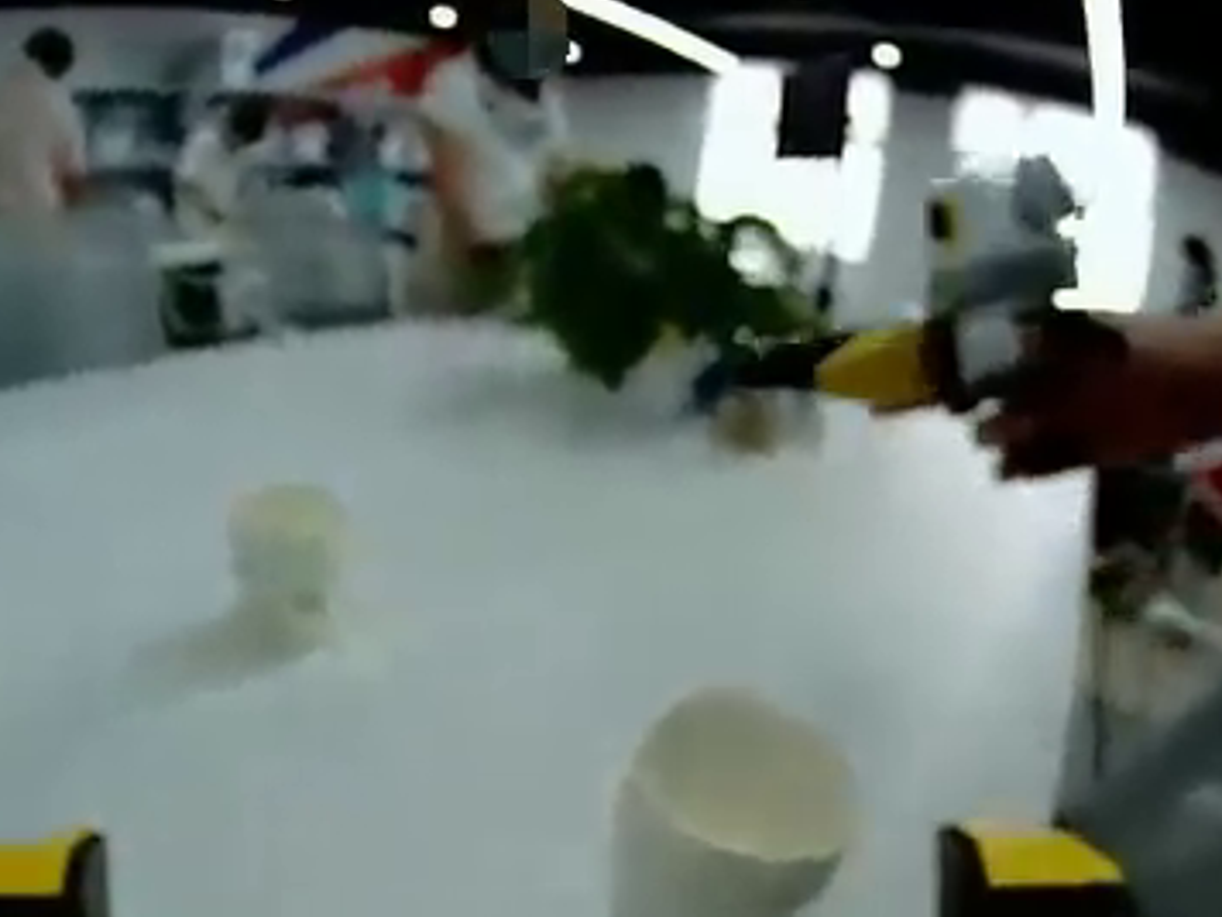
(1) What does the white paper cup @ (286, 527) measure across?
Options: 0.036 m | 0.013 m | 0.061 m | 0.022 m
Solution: 0.061 m
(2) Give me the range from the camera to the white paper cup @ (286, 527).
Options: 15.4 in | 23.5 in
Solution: 15.4 in
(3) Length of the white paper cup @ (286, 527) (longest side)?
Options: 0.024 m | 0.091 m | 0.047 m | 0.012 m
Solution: 0.091 m
